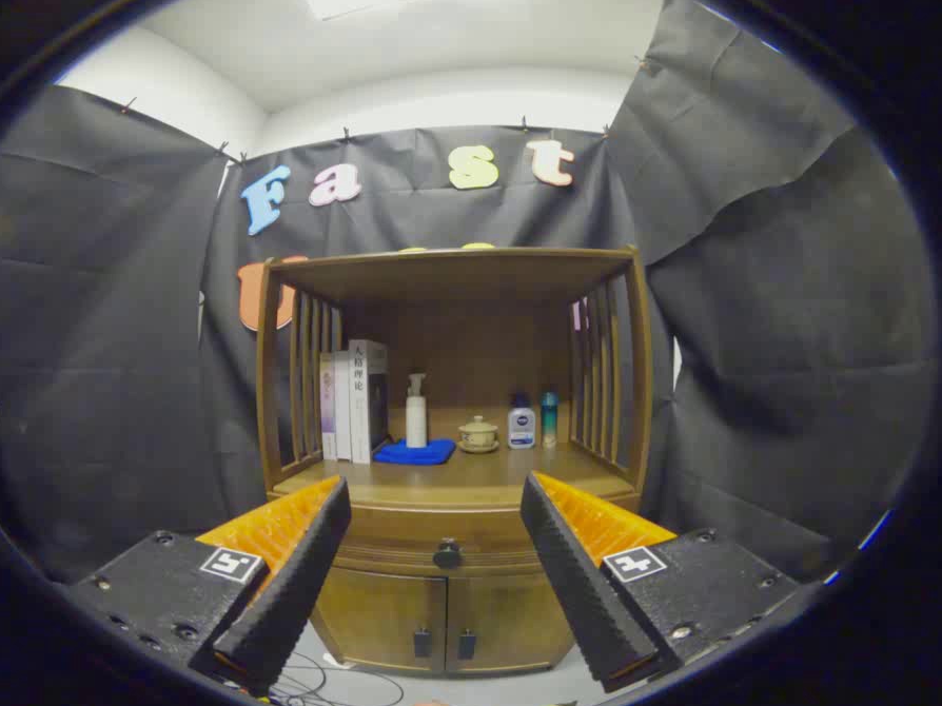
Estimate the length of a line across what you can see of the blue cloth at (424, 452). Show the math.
Real span ≈ 15.1 cm
Opposite edges: (378, 452), (453, 452)
Span in pixels = 453 - 378 = 75 px
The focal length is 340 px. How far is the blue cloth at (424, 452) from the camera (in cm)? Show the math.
Depth = focal length × real span / span in pixels = 340 × 15.1 / 75 = 68.5 cm
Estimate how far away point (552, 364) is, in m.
0.765
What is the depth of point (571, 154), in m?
1.246
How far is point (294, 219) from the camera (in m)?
1.234
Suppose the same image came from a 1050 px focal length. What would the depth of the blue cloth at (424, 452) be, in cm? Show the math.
Depth = focal length × real span / span in pixels = 1050 × 15.1 / 75 = 211.4 cm
